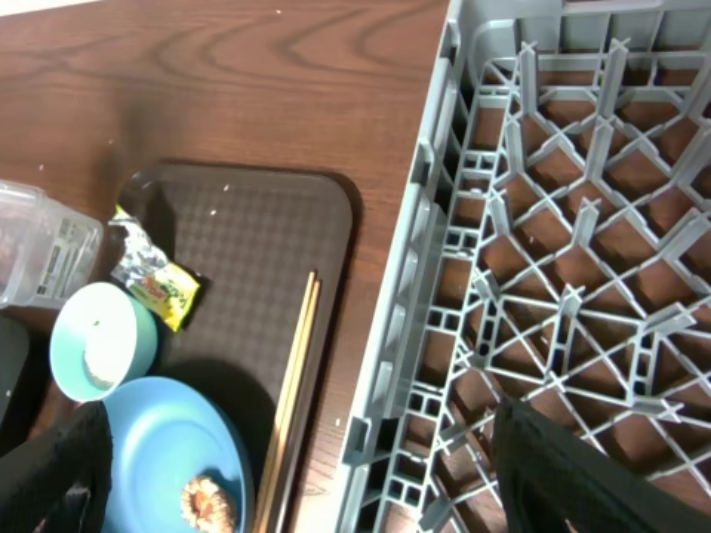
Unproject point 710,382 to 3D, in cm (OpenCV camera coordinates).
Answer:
(22.3, 7.4, 32.7)

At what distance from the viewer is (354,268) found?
437mm

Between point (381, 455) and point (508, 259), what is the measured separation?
179 millimetres

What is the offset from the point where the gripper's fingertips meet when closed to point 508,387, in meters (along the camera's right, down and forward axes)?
(0.122, 0.055, 0.272)

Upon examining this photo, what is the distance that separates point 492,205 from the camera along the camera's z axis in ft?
1.076

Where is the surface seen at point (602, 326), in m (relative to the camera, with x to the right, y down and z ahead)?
(0.172, 0.042, 0.355)

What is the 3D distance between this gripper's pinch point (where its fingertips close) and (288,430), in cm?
34.2

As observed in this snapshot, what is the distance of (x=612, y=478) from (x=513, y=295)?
0.315m

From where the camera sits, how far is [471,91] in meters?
0.416

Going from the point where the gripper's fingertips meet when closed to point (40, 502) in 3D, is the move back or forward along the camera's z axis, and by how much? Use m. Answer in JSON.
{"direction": "back", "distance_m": 0.024}

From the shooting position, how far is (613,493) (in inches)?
2.74

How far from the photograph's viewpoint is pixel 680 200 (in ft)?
1.183

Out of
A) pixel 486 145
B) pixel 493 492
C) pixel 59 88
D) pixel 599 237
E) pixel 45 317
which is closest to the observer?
pixel 493 492

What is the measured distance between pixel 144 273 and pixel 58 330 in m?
0.110

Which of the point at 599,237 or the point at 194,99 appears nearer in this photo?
the point at 599,237

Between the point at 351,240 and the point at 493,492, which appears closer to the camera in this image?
the point at 493,492

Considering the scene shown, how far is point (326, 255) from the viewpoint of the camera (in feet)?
1.464

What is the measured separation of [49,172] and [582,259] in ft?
2.138

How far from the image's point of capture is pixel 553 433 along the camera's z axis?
8.7 centimetres

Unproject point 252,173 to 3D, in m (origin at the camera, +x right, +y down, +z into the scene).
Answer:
(-0.109, -0.097, 0.496)

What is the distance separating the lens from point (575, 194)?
383 millimetres

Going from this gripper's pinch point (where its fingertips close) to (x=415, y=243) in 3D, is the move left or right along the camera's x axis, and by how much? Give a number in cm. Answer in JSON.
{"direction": "right", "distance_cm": 5.2}

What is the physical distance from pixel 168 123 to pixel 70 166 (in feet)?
0.546

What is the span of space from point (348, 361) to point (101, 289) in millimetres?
273

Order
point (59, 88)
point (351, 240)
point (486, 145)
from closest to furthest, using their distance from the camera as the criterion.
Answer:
point (486, 145) → point (351, 240) → point (59, 88)

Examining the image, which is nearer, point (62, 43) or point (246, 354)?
point (246, 354)

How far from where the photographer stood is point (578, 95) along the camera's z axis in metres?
0.393
